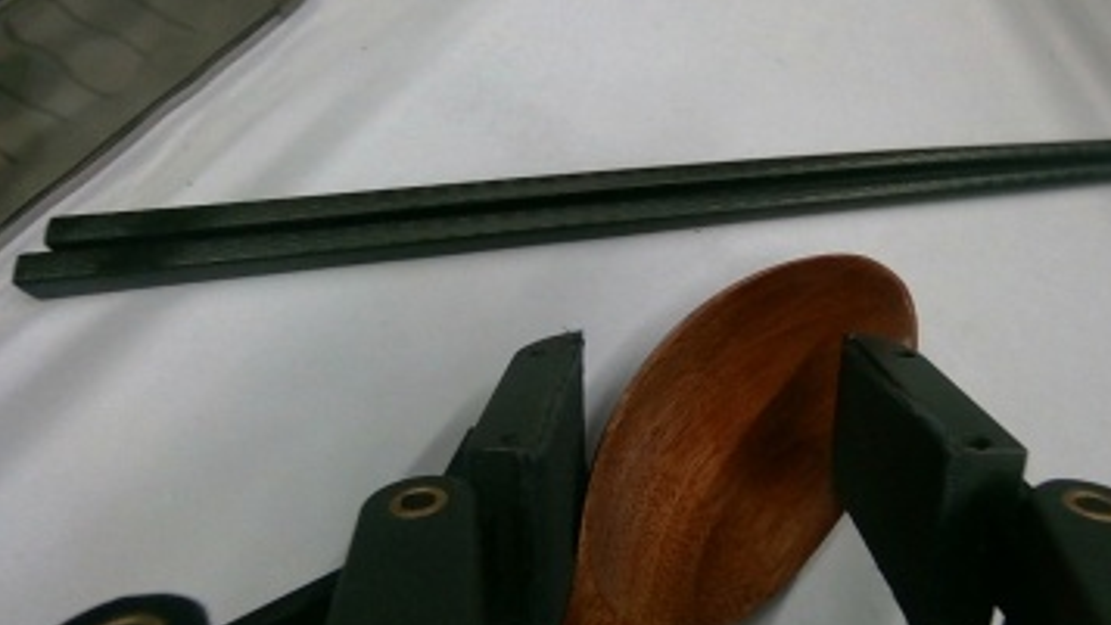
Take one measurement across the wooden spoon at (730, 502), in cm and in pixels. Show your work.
True size: about 3.4 cm
Edges: (602, 446), (818, 541)
Size in pixels = sqrt((818 - 602)^2 + (541 - 446)^2) = 236 px
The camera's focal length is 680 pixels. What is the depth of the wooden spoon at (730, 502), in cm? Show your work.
Depth = focal length * true size / size in pixels = 680 * 3.4 / 236 = 9.8 cm
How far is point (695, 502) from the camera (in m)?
0.093
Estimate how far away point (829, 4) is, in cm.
16.4
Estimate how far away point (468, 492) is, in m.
0.068
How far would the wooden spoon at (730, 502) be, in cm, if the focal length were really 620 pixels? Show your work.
Depth = focal length * true size / size in pixels = 620 * 3.4 / 236 = 8.9 cm
